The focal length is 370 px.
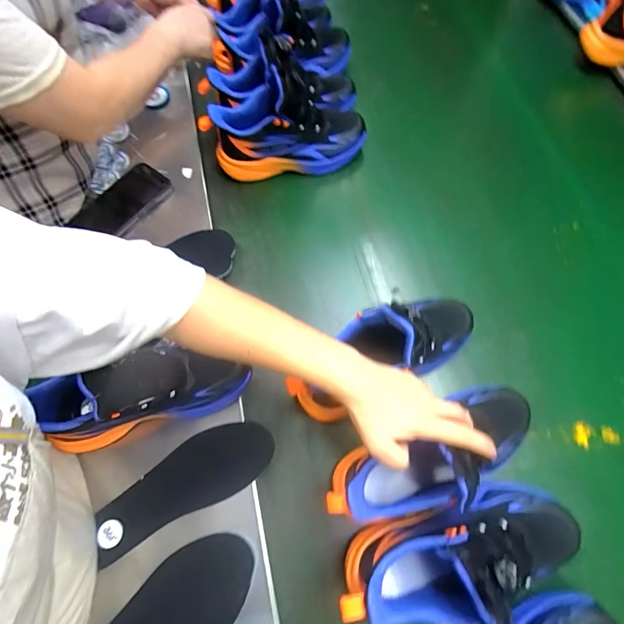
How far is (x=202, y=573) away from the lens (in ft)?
1.334

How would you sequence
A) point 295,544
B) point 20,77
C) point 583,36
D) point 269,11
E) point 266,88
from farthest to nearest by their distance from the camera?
point 583,36 > point 269,11 > point 266,88 > point 295,544 > point 20,77

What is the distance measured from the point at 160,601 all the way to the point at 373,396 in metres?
0.328

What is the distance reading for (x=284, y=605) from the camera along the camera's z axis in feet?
1.412

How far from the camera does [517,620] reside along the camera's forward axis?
15.18 inches

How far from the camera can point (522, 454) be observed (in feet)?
1.486

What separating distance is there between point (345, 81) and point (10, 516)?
70.8 cm

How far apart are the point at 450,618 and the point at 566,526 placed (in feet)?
0.534

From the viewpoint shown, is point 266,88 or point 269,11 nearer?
point 266,88

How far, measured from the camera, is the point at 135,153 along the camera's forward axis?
0.652 m

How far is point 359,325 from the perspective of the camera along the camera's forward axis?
0.426 m

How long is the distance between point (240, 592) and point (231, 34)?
0.877 m

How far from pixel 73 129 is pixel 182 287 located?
29.9cm

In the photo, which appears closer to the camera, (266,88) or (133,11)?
(266,88)

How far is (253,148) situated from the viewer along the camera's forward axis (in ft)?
1.918

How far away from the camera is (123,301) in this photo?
269 mm

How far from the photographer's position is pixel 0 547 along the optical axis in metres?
0.203

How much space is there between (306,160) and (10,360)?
50.3 cm

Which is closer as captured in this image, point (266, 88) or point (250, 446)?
point (250, 446)

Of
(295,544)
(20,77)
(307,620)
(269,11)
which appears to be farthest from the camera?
(269,11)

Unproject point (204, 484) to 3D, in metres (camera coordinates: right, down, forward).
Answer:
(-0.126, 0.203, 0.439)

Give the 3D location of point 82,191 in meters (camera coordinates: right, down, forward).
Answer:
(-0.367, -0.193, 0.596)

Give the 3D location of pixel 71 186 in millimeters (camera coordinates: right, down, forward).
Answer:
(-366, -191, 566)
